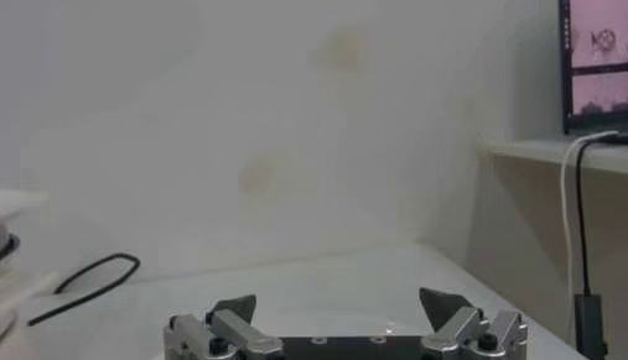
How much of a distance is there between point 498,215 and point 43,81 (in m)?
0.754

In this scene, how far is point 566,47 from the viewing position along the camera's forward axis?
0.632 metres

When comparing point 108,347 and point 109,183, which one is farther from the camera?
point 109,183

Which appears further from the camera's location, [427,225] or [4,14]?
[427,225]

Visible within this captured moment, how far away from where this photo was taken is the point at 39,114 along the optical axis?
58.0 cm

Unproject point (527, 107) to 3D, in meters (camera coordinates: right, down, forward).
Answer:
(0.373, -0.127, 0.714)

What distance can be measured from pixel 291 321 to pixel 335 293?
9.1 centimetres

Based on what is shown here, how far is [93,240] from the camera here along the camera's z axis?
2.005 ft

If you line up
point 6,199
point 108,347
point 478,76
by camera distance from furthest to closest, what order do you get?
1. point 478,76
2. point 108,347
3. point 6,199

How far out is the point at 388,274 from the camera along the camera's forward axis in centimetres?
57.6

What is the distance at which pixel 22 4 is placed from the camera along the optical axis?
0.556m

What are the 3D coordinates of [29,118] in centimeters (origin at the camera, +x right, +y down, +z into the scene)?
(-39.9, -8.6, 57.9)

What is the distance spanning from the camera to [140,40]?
587 mm

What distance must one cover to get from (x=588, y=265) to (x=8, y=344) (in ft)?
2.936

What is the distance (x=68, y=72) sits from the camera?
57.7cm

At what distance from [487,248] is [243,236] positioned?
441mm

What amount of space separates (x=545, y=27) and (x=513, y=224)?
1.130ft

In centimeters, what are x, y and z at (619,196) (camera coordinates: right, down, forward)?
(57.2, 3.0, 74.6)

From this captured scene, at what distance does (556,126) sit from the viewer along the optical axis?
0.731 meters

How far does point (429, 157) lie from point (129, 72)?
0.482m

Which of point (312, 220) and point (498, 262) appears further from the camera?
point (498, 262)

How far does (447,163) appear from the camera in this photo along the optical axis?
70.0 centimetres

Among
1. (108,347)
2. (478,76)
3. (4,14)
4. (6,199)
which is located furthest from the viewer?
(478,76)
